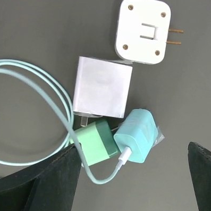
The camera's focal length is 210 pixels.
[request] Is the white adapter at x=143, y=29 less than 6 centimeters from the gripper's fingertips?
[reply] no
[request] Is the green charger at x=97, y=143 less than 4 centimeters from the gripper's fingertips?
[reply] no
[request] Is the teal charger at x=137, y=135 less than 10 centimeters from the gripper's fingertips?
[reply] yes
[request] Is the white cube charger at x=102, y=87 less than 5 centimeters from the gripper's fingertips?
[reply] no
